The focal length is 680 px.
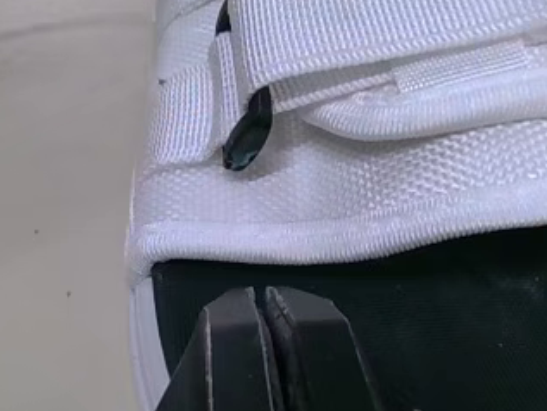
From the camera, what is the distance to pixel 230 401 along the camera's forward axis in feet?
0.208

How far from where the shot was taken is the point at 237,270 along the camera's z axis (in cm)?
11.0

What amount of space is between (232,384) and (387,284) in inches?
1.84

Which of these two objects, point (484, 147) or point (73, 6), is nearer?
point (484, 147)

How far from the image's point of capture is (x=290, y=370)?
6.8 centimetres

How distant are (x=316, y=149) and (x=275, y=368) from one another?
5.6 centimetres

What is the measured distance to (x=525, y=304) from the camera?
0.106 m

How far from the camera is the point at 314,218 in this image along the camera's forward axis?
0.367 feet

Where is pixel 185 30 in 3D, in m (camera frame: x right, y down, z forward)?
(-0.018, -0.035, 0.139)

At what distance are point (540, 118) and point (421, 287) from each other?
0.034 m

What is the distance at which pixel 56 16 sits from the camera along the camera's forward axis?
21.1 cm

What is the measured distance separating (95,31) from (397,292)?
0.463 feet

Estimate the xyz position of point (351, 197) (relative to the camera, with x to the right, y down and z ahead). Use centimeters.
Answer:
(1.2, -0.1, 11.2)

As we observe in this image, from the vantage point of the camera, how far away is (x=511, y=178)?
0.107 metres

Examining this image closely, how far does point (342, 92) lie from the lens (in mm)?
114

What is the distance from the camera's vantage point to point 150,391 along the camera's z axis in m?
0.100

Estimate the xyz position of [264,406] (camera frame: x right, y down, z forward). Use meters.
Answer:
(-0.001, 0.019, 0.063)

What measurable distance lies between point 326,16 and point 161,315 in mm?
55
